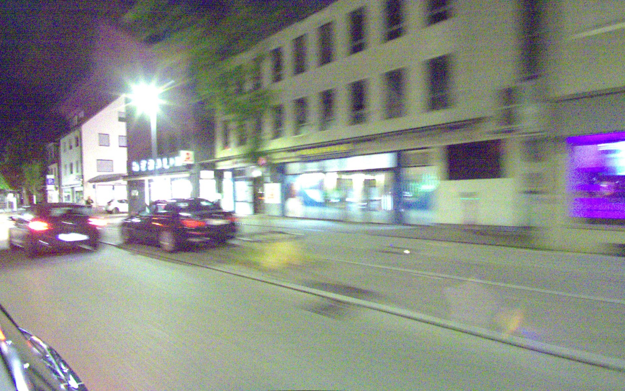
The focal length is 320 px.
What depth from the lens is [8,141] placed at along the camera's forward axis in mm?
31491

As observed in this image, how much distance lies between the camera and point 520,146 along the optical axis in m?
9.87

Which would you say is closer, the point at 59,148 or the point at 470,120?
the point at 470,120

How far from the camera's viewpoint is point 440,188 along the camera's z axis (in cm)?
1158

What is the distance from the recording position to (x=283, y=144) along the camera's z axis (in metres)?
17.3

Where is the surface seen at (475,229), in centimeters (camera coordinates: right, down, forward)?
(532, 109, 1028)

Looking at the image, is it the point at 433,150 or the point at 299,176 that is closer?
the point at 433,150

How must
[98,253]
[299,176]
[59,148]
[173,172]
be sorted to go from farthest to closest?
1. [59,148]
2. [173,172]
3. [299,176]
4. [98,253]

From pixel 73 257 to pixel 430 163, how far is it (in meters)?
11.8

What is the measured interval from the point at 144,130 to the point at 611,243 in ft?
89.1

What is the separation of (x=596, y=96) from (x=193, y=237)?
30.5 feet

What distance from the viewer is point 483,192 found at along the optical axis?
1061cm

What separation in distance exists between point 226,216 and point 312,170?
7935 millimetres

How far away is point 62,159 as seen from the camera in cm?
4382

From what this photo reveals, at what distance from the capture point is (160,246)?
28.6 ft

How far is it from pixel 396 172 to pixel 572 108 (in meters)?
6.53

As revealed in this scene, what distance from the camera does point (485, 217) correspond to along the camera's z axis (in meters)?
10.6

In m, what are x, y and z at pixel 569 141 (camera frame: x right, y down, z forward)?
(5.59, -1.09, 6.94)

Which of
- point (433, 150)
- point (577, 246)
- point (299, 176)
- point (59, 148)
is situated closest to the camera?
point (577, 246)

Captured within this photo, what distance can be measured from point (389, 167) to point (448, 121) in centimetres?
289

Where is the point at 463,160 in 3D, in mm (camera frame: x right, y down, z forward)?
(5238, -1117, 10955)

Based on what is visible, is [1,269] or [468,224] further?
[468,224]

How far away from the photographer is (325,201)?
16.0 metres
